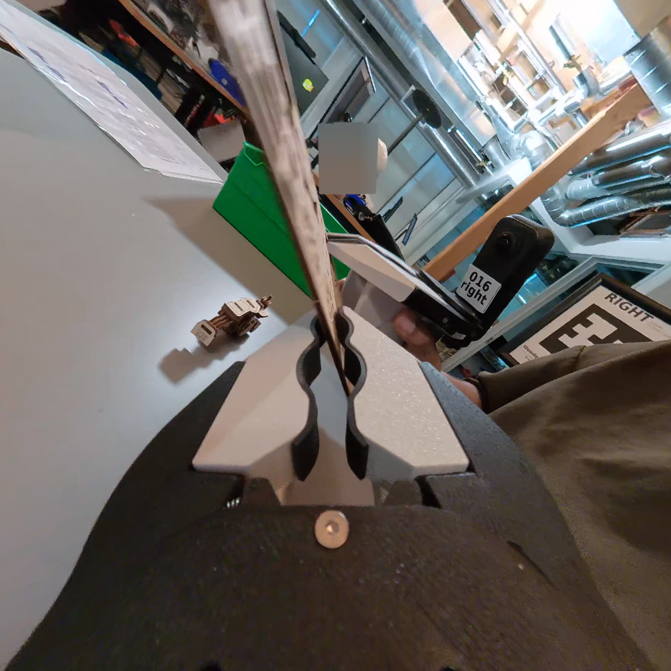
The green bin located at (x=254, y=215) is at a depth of 17 inches.
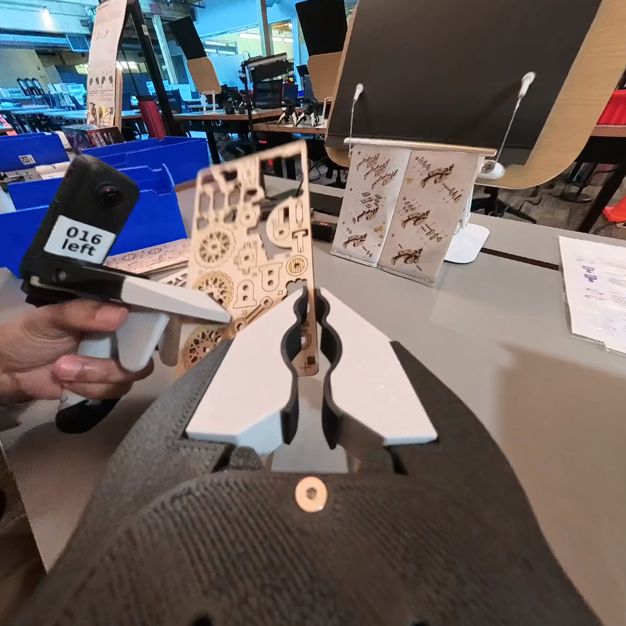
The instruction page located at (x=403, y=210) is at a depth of 15 inches.
